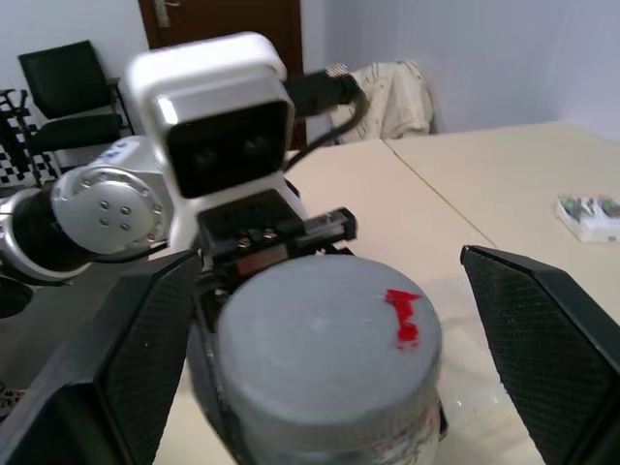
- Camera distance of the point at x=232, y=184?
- about 141 mm
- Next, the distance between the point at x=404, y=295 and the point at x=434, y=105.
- about 1174 mm
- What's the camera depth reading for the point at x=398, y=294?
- about 81 mm
